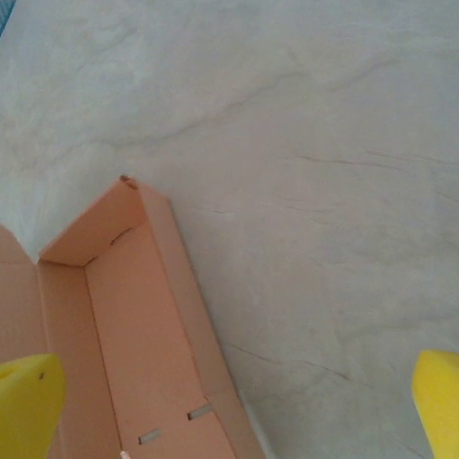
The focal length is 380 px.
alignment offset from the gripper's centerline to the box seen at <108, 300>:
10cm left and 10cm down.
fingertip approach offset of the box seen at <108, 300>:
17cm.
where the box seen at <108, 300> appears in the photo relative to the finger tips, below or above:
Above.
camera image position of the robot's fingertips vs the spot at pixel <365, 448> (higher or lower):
Higher.
